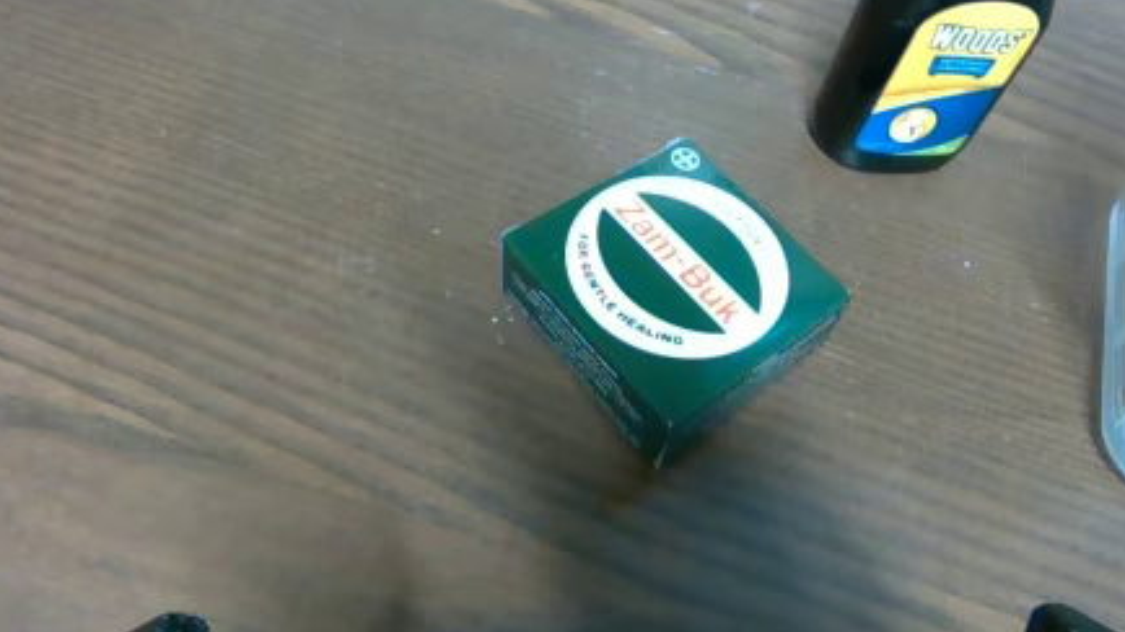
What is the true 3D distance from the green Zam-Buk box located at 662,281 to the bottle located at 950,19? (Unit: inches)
Somewhere around 4.2 inches.
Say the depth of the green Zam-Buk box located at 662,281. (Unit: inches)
8.1 inches or so.
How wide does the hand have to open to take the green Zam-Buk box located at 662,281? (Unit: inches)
I'd put it at 2.5 inches.
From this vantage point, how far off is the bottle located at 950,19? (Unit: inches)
The camera is 8.7 inches from the bottle located at 950,19.
